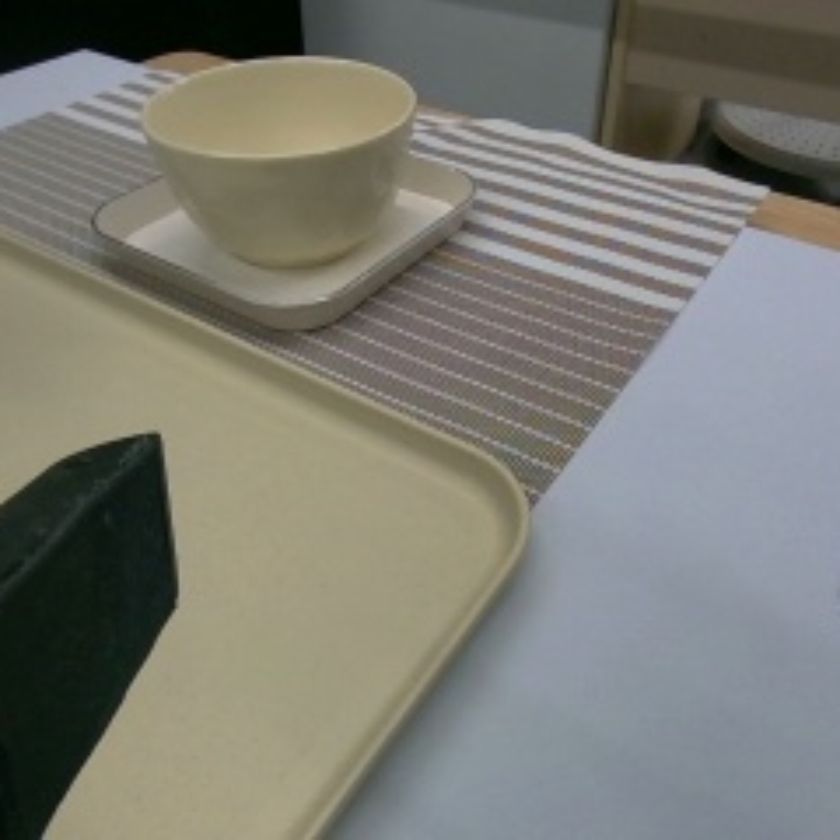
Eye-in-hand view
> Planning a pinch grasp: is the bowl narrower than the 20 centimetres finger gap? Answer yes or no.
yes
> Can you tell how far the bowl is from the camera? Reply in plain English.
Judging by eye, the bowl is 38.6 centimetres from the camera.
